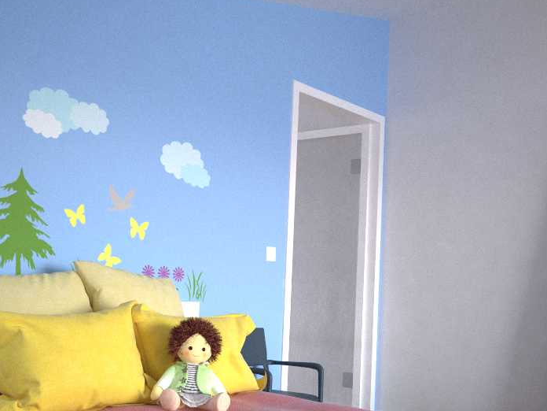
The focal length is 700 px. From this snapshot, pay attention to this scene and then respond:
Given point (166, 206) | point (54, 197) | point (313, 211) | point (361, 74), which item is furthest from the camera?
point (313, 211)

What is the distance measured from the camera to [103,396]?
220 cm

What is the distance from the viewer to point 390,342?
4.76 meters

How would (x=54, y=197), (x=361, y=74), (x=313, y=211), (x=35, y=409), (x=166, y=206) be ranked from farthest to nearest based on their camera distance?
(x=313, y=211)
(x=361, y=74)
(x=166, y=206)
(x=54, y=197)
(x=35, y=409)

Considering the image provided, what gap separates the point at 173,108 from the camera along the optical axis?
346 centimetres

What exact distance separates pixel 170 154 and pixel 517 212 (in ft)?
7.26

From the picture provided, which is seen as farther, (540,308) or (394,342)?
(394,342)

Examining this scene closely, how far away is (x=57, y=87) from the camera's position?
296 centimetres

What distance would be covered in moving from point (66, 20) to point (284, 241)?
68.3 inches

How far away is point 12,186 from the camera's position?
2.77 metres

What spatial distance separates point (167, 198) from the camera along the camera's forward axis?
3.40 meters

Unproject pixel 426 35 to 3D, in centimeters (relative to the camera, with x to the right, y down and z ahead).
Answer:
(104, -115, 489)

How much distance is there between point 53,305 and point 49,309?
31 millimetres

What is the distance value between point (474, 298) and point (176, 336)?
2.61m

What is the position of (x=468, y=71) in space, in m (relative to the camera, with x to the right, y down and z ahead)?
(1.26, -0.87, 4.66)

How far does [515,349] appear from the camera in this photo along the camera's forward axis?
13.8ft

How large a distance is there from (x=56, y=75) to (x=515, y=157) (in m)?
2.80

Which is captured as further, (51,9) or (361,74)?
(361,74)

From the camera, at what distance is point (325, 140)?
17.0ft

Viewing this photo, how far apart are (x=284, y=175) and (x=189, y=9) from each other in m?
1.08

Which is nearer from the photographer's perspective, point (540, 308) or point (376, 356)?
point (540, 308)

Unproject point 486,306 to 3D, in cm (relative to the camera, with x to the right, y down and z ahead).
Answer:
(133, 63, 437)

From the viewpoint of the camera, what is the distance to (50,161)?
291 centimetres
